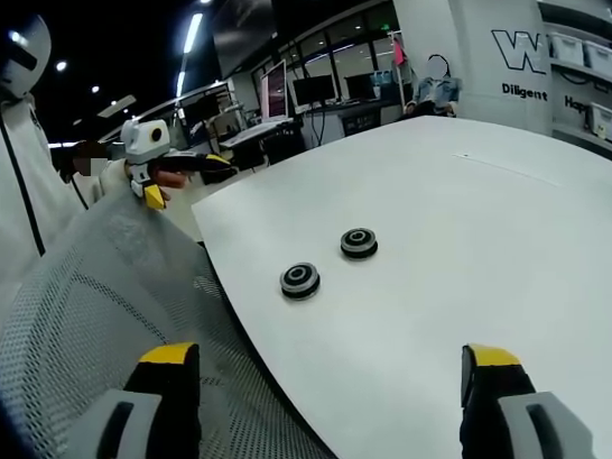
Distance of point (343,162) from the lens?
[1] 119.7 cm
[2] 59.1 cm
2
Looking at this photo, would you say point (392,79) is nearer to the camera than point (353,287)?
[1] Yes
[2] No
2
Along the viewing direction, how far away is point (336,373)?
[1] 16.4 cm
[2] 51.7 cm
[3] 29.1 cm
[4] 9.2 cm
1
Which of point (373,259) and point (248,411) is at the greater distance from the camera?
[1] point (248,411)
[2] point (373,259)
2
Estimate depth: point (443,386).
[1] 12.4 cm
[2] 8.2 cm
1
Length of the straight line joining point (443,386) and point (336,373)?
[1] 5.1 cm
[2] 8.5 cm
2
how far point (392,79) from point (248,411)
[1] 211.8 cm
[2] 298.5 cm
2
